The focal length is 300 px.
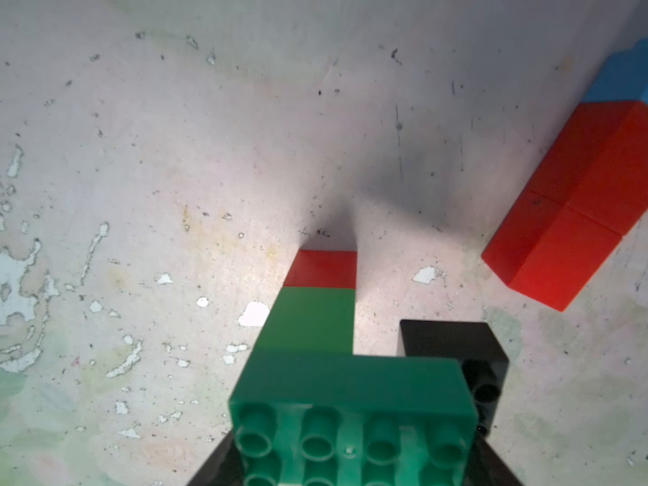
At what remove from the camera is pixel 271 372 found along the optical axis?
2.99 inches

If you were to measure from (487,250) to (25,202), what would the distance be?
246 mm

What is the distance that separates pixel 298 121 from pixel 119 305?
0.485 ft

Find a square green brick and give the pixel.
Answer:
(314,317)

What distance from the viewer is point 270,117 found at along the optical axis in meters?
0.15

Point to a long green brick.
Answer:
[351,381]

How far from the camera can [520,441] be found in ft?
0.68

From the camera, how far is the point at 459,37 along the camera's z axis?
13.2 centimetres

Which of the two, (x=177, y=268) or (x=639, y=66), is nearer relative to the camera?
(x=639, y=66)

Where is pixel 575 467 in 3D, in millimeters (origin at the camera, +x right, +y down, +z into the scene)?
(195, 162, 213)

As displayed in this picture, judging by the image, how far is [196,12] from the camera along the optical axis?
138mm

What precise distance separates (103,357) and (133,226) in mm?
93

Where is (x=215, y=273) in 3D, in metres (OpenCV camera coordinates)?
(-0.061, 0.017, 0.178)

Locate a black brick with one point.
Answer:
(451, 338)

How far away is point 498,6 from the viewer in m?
0.13

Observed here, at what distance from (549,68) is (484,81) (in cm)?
2.8

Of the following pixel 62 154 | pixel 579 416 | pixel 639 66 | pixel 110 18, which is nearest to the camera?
pixel 639 66

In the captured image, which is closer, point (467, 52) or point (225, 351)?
point (467, 52)

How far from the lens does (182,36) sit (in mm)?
141

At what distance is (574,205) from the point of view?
119 millimetres
